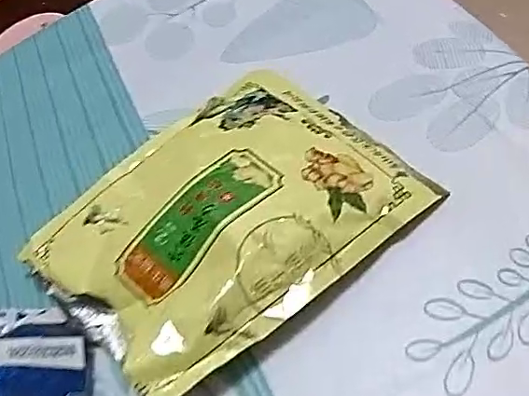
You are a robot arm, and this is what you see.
The width of the green snack bag at pixel 256,200 is 128 mm.
In camera coordinates, the green snack bag at pixel 256,200 has a depth of 219 mm.
